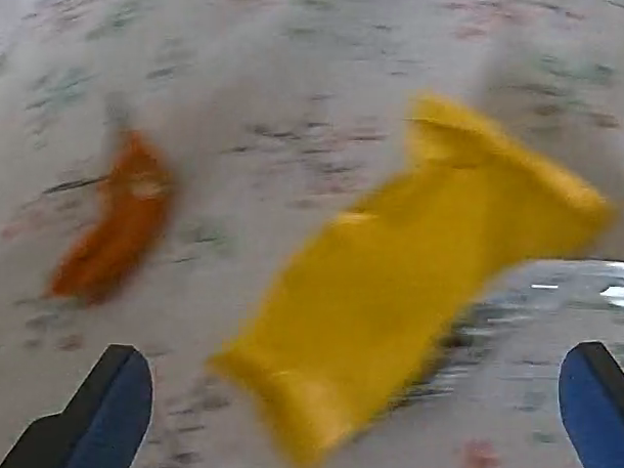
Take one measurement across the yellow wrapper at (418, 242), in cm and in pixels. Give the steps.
True size ~ 12.0 cm
Edge pixels: (240, 389), (532, 150)
Size in pixels = sqrt((532 - 240)**2 + (389 - 150)**2) = 377 px
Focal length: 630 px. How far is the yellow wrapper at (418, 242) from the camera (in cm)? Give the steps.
Distance = focal length * true size / size in pixels = 630 * 12.0 / 377 = 20.1 cm
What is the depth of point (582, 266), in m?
0.181
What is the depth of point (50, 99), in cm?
30.0
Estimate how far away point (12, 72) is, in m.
0.325
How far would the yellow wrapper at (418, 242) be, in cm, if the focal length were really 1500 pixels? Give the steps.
Distance = focal length * true size / size in pixels = 1500 * 12.0 / 377 = 47.7 cm
